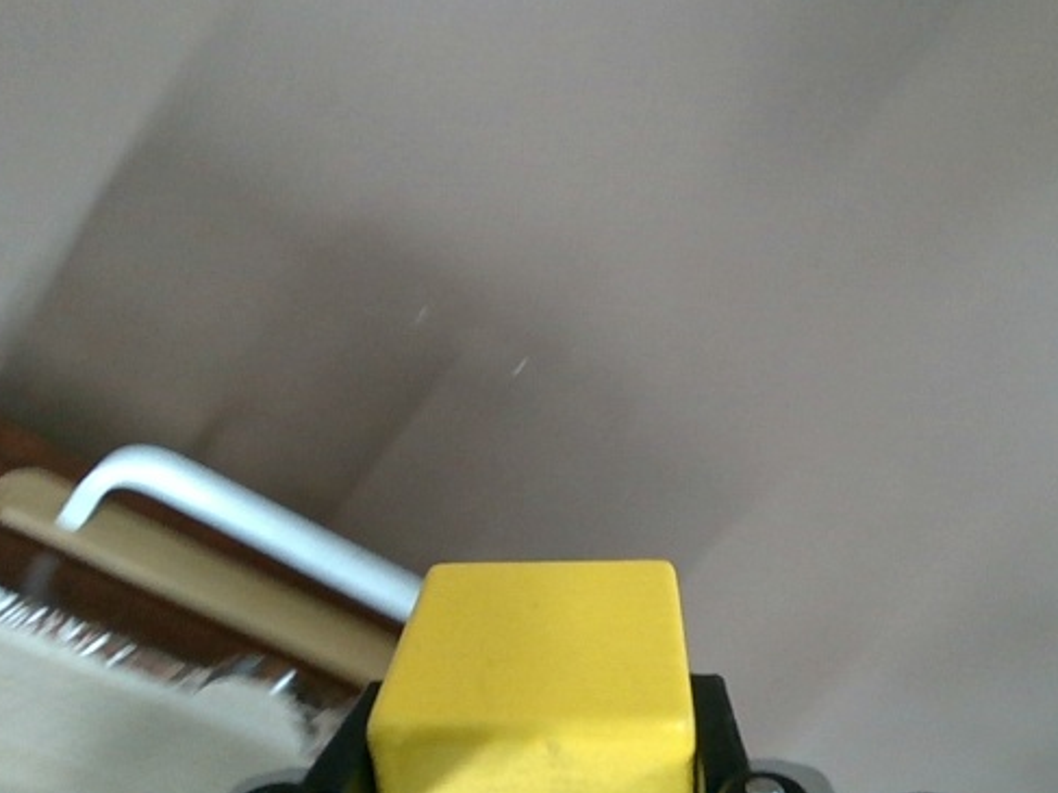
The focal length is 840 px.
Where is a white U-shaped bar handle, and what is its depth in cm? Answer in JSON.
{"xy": [150, 472], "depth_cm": 26.4}
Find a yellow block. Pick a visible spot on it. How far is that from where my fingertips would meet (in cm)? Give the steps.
Where the fingertips would meet: pixel (542, 718), depth ~ 16.4 cm
Yellow block: pixel (533, 718), depth ~ 12.6 cm
Forward = object depth - fingertip depth = 12.6 - 16.4 = -3.8 cm
Right of the fingertips ~ 0.1 cm
Down from the fingertips ~ -1.4 cm
Straight-line distance = sqrt(forward**2 + right**2 + down**2) = sqrt((-3.8)**2 + 0.1**2 + (-1.4)**2) = 4.1 cm
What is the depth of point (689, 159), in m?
0.393
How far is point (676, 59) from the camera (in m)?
0.375
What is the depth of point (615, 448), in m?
0.449
